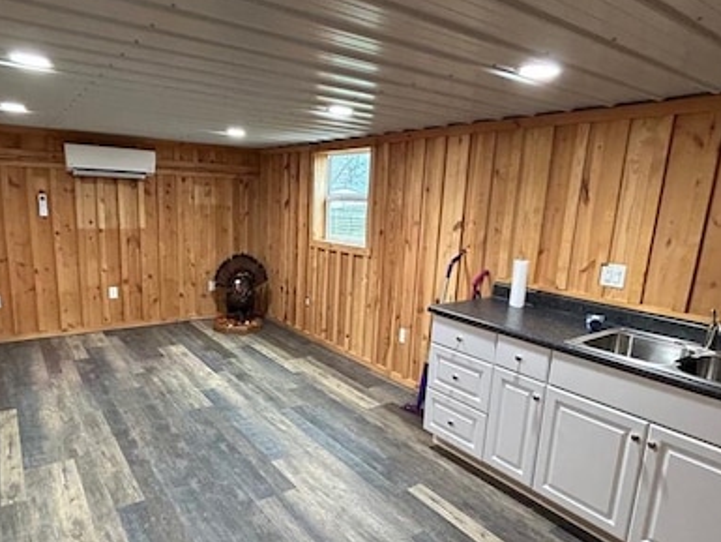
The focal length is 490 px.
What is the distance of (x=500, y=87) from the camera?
246 centimetres

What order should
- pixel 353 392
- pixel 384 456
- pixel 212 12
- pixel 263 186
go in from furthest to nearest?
pixel 263 186 → pixel 353 392 → pixel 384 456 → pixel 212 12

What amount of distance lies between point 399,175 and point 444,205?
588 millimetres

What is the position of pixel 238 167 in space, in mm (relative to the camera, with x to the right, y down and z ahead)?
(-1494, -1224, 5884)

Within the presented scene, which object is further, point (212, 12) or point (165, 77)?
point (165, 77)

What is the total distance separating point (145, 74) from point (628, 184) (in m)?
2.57

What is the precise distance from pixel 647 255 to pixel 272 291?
4215 mm

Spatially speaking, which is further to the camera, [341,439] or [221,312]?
[221,312]

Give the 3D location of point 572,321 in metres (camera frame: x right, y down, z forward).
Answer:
(1.21, 0.31, 2.91)

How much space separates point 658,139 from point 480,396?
164 cm

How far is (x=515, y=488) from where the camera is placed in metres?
2.70

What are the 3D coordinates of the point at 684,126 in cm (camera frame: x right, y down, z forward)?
(160, -70, 262)

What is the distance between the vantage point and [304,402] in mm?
3668

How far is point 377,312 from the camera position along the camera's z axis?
4485 millimetres

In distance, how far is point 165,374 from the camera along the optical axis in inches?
159

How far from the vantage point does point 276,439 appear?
306cm

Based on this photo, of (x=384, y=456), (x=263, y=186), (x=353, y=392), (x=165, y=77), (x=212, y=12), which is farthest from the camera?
(x=263, y=186)

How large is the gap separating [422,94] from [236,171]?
3700 millimetres

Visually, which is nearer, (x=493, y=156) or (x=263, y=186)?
(x=493, y=156)

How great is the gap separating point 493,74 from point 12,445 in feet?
10.9

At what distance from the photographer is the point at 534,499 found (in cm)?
261

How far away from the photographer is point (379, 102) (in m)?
2.91

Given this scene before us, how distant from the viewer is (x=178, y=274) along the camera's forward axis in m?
5.67
